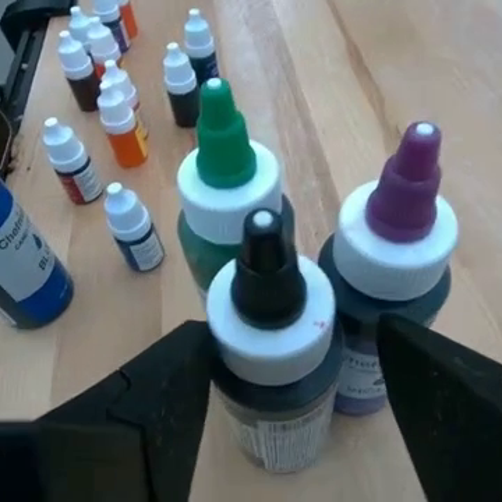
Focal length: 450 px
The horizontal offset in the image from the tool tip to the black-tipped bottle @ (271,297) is 7 mm to the left.
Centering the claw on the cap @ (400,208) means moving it 22 mm to the right and 30 mm up.
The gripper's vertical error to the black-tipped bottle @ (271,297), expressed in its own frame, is 17 mm up.
